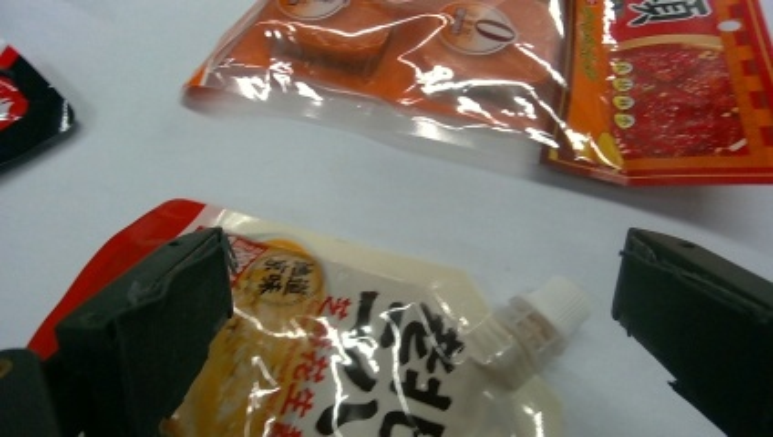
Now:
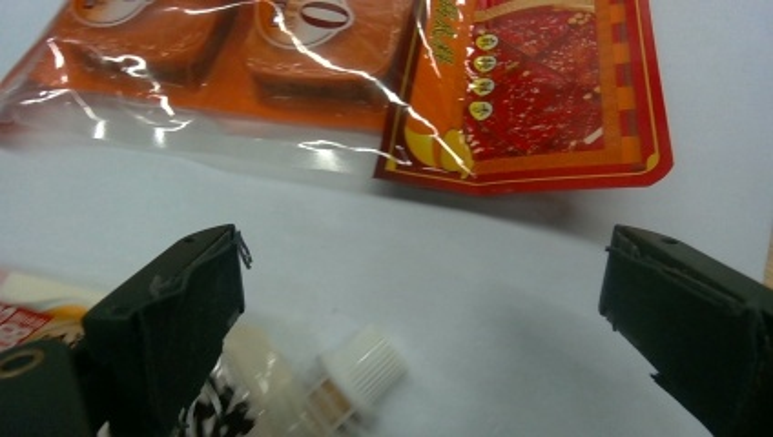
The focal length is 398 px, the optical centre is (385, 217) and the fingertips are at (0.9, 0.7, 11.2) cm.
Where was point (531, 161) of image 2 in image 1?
[679, 161]
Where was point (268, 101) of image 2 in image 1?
[440, 95]
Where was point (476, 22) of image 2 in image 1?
[612, 51]
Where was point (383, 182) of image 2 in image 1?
[543, 170]
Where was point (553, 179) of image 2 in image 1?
[703, 176]
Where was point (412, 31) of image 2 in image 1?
[565, 52]
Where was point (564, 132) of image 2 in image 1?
[708, 140]
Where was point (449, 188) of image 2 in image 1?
[606, 178]
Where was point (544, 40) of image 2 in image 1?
[677, 70]
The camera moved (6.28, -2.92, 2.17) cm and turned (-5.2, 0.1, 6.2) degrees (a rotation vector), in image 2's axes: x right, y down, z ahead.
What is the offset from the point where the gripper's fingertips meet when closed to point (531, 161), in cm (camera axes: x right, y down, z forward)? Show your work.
Same point in image 1: (679, 161)
Lens distortion: small
Without the rotation = (679, 161) rotated by (5.2, -0.1, -6.2) degrees = (674, 91)
Shift in x = 674 - 531 = 143 px
Pixels from centre = 674 - 385 = 289 px
Depth = (focal length * move right - pixels from centre * move ahead) / shift = (398 * 6.28 - 289 * 2.17) / 143 = (2499.44 - 627.13) / 143 = 1872.31 / 143 = 13.1 cm
Right of the camera = (x - centre x) * depth / focal length = (531 - 385) * 13.1 / 398 = 4.8 cm
Down from the camera = (y - centre y) * depth / focal length = (161 - 217) * 13.1 / 398 = -1.8 cm
From the fingertips = (right, down, depth) - fingertips = (4.8, -1.8, 13.1) - (0.9, 0.7, 11.2) = (3.9, -2.5, 1.9) cm
Between the fingers? no
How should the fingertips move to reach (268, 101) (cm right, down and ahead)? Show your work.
Same point in image 1: (440, 95)
Lens distortion: small
Without the rotation = (440, 95) rotated by (5.2, -0.1, -6.2) degrees = (425, 49)
Shift in x = 425 - 268 = 157 px
Pixels from centre = 425 - 385 = 40 px
Depth = (focal length * move right - pixels from centre * move ahead) / shift = (398 * 6.28 - 40 * 2.17) / 157 = (2499.44 - 86.8) / 157 = 2412.64 / 157 = 15.4 cm
Right of the camera = (x - centre x) * depth / focal length = (268 - 385) * 15.4 / 398 = -4.5 cm
Down from the camera = (y - centre y) * depth / focal length = (101 - 217) * 15.4 / 398 = -4.5 cm
From the fingertips = (right, down, depth) - fingertips = (-4.5, -4.5, 15.4) - (0.9, 0.7, 11.2) = (-5.4, -5.2, 4.2) cm
Between the fingers? no
